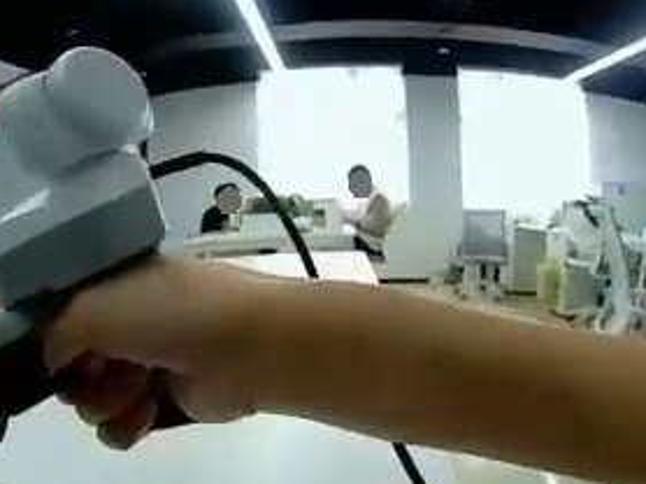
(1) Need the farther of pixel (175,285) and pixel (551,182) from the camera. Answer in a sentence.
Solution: Pixel (551,182) is further away.
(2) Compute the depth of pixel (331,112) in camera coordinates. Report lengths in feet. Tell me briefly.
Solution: Close to 17.8 ft.
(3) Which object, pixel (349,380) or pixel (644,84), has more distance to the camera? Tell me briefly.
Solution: Probably pixel (644,84).
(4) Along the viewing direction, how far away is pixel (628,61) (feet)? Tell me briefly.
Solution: Depth: 14.9 ft.
